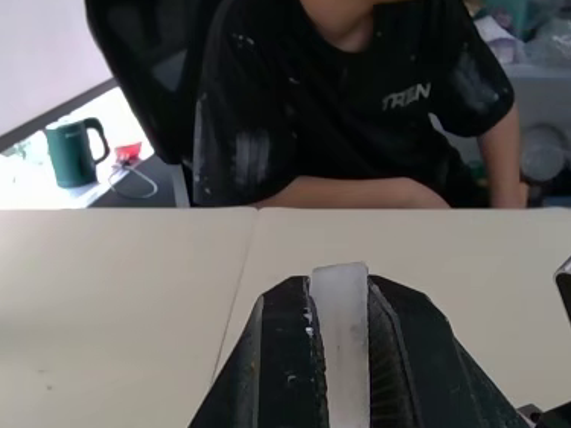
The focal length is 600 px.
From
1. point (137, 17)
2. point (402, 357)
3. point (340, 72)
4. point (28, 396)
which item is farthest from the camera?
point (137, 17)

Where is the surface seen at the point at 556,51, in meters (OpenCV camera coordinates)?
(0.630, -0.378, 1.425)

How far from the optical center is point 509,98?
1027mm

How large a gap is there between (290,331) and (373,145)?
885 mm

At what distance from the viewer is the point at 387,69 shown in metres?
0.921

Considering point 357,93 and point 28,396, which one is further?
point 357,93

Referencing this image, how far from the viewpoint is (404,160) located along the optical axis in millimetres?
972

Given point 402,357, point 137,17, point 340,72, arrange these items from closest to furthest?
point 402,357
point 340,72
point 137,17

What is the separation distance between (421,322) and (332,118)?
0.851m

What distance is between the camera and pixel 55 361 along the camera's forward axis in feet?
1.506

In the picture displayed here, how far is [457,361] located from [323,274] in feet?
0.090

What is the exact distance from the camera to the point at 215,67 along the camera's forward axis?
89.4cm

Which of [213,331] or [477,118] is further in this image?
[477,118]

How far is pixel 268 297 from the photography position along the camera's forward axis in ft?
0.295

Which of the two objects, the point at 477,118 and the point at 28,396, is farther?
the point at 477,118

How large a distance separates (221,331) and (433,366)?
43.1 centimetres

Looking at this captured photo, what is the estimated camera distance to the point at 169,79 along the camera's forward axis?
1125 mm

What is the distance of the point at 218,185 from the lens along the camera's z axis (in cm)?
91.1

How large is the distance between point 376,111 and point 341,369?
2.848ft

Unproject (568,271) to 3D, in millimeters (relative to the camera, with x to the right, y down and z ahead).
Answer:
(79, 16, 167)

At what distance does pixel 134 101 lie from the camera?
3.562 feet

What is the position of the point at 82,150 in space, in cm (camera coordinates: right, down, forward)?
(-54.8, -17.2, 163.1)
